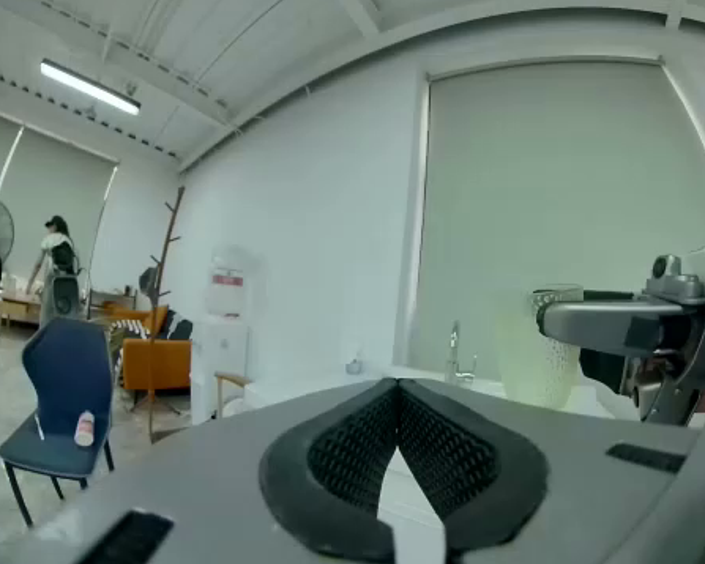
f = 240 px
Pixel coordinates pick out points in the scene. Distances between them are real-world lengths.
The distance of point (470, 344) from point (473, 227) is about 0.518 metres.
The distance of point (401, 196) from point (584, 240) is about 0.824 metres.
The distance of point (248, 60) from point (324, 274) is about 1.993 metres.
Relative to the camera, point (584, 240) sits at a depth of 0.664 metres.
From the viewpoint of this photo, point (401, 196) is 1.032 metres away.
By my estimate, point (341, 301) is 1.149 metres from the camera.
The distance between the lens and point (248, 60) is 1.498 metres.
